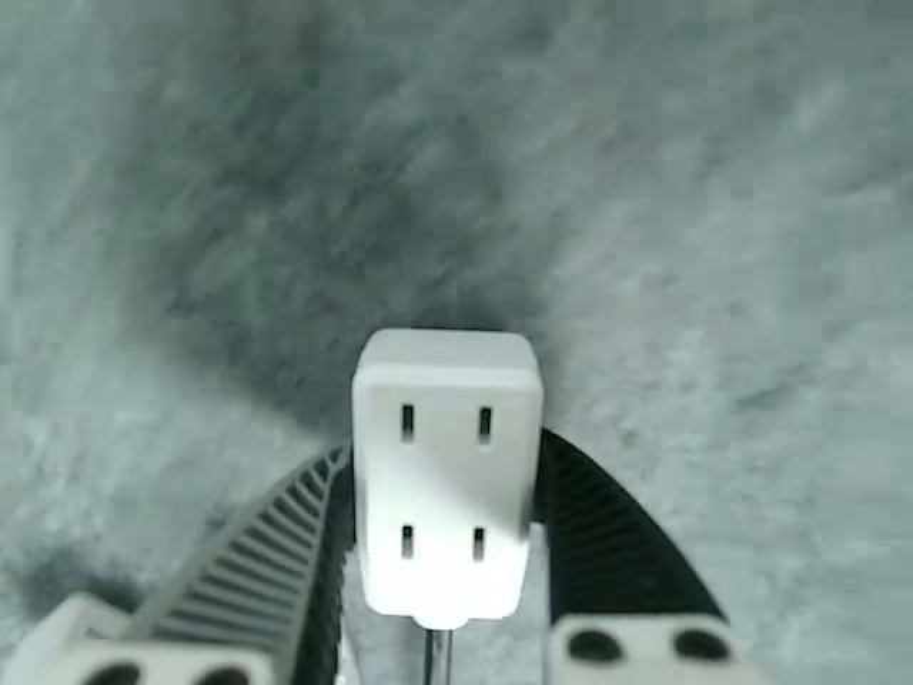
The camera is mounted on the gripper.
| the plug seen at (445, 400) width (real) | 3.0 cm |
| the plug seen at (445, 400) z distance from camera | 10.2 cm |
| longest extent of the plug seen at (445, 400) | 5.5 cm |
